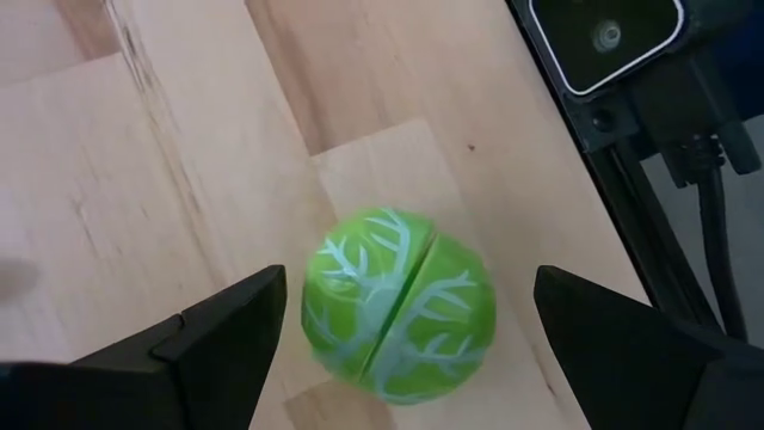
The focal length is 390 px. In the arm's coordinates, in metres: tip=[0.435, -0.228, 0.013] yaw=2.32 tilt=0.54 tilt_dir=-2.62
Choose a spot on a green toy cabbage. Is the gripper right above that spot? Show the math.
Green toy cabbage: at (400, 303)
Where the gripper would land: (420, 285)
Offset right in the picture ≈ -0.008 m
Offset up in the picture ≈ -0.005 m
Picture right, in the arm's axes = (cos(yaw), sin(yaw)) = (cos(2.32), sin(2.32)) = (-0.681, 0.732)
Picture up, in the arm's axes = (-sin(yaw), cos(yaw)) = (-0.732, -0.681)
Move = offset right × picture right + offset up × picture up = -0.008 × (-0.681, 0.732) + (-0.005) × (-0.732, -0.681) = (0.009, -0.002) m
Goal = tip + move = (0.435, -0.228) + (0.009, -0.002) = (0.444, -0.230) m
Distance to move = √(0.009² + (-0.002)²) = 0.009 m
Lined up (within 0.02 m)? 0.009 < 0.02, so yes
